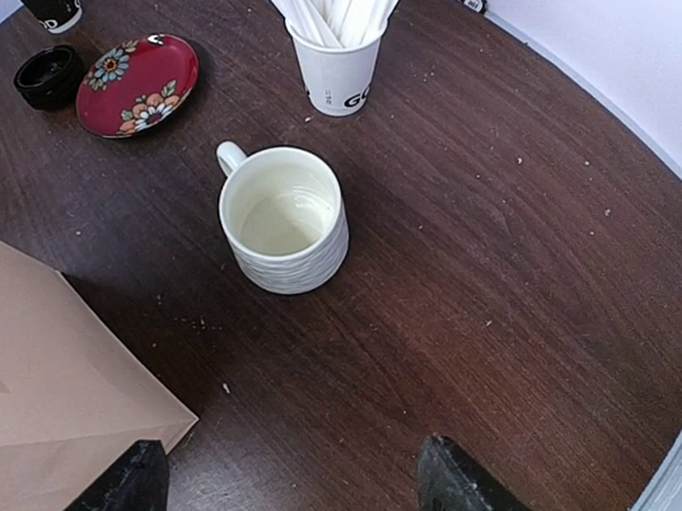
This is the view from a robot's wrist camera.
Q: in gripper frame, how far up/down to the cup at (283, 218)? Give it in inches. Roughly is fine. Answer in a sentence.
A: Move the gripper 2 inches down.
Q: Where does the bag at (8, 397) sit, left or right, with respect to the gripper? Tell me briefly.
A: Left, judging by the image.
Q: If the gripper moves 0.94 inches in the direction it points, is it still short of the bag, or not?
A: yes
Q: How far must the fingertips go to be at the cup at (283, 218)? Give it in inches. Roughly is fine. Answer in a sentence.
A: The cup at (283, 218) is 12 inches away.
